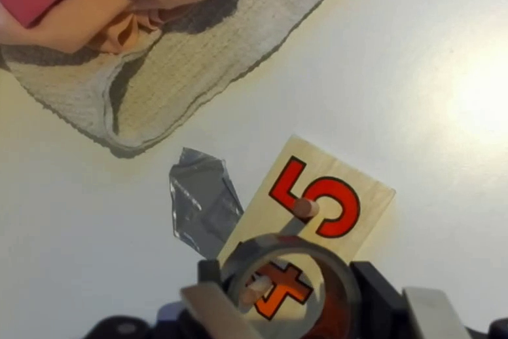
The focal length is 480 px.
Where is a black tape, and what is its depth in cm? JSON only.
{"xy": [337, 311], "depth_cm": 16.4}
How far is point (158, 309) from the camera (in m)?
0.256
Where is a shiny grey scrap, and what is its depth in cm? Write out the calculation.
Location: (204, 201)
Opposite edges: (177, 238), (224, 162)
Size in pixels = √((224 − 177)² + (238 − 162)²) = 89 px
Actual size ≈ 4.6 cm
Depth = focal length × actual size / size in pixels = 480 × 4.6 / 89 = 24.8 cm
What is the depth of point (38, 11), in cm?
23.8
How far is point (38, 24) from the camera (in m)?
0.243
